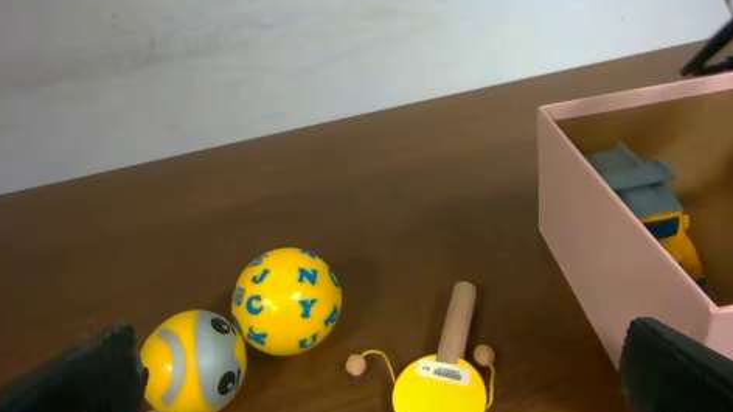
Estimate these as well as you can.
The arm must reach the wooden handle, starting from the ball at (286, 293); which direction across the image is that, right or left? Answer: right
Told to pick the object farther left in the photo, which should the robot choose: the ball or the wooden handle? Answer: the ball
